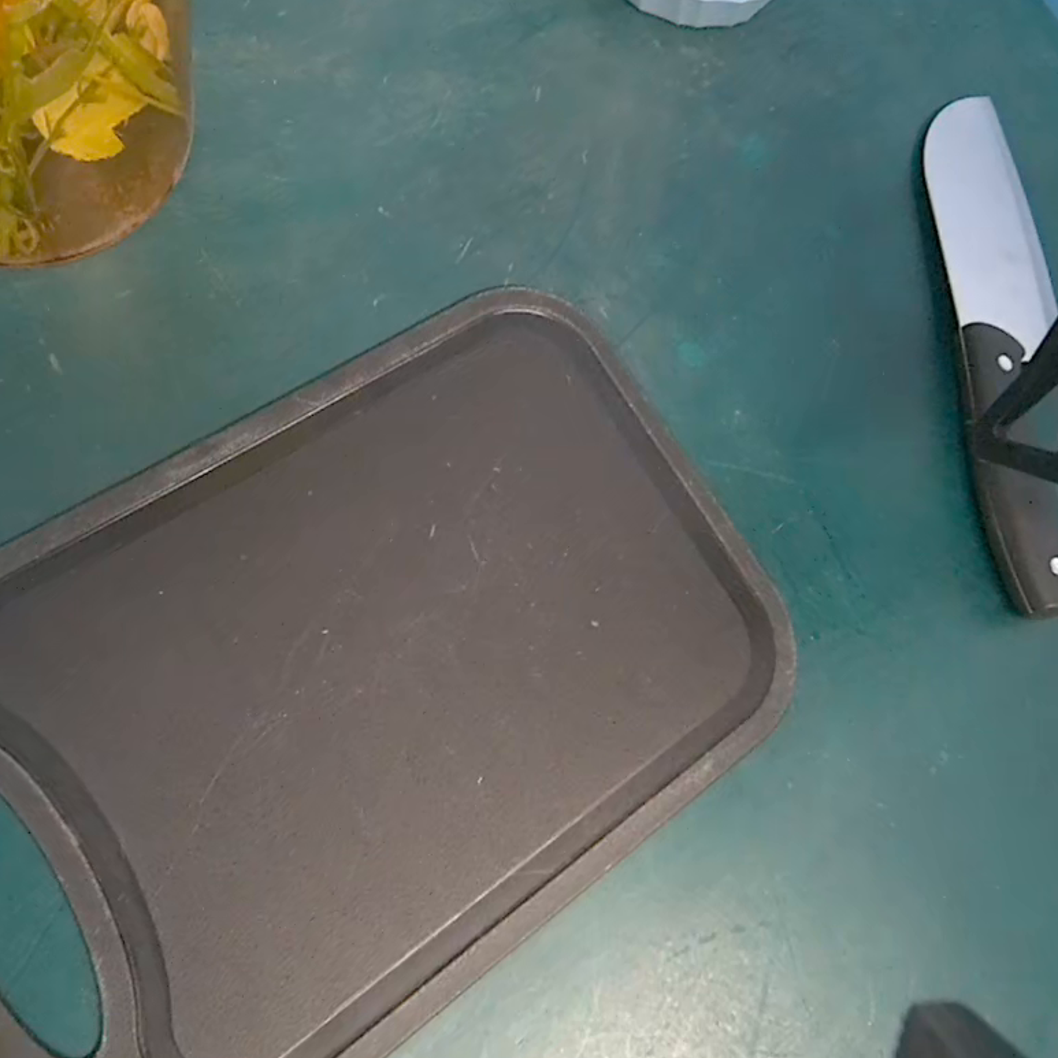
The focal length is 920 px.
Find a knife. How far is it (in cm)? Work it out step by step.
Position in the image: (986, 226)
Edge pixels: (968, 97), (1047, 616)
Span in pixels = sqrt((1047 - 968)^2 + (616 - 97)^2) = 525 px
True span ≈ 25.2 cm
Depth = focal length * true span / span in pixels = 920 * 25.2 / 525 = 44.2 cm
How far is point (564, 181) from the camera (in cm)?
41.1
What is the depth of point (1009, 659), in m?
0.386
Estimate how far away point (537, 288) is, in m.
0.392
